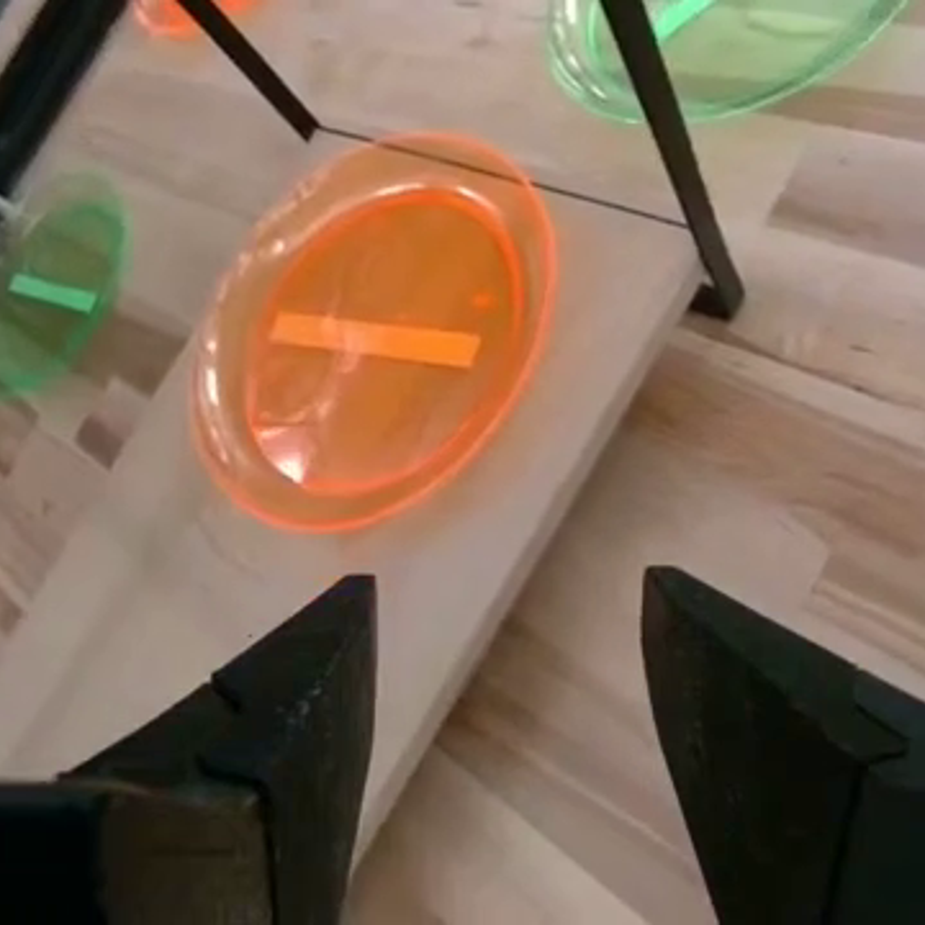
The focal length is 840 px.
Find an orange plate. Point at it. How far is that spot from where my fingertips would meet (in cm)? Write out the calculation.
Where the fingertips would meet: pixel (516, 608), depth ≈ 10.9 cm
Orange plate: pixel (373, 332), depth ≈ 31.7 cm
Forward = object depth − fingertip depth = 31.7 − 10.9 = 20.8 cm
Right of the fingertips ≈ -3.4 cm
Down from the fingertips ≈ -6.9 cm
Distance = √(forward² + right² + down²) = √(20.8² + (-3.4)² + (-6.9)²) = 22.2 cm
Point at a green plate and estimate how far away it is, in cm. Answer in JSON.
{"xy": [47, 273], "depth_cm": 53.9}
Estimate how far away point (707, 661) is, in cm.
8.4
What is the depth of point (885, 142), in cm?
29.3
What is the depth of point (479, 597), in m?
0.26
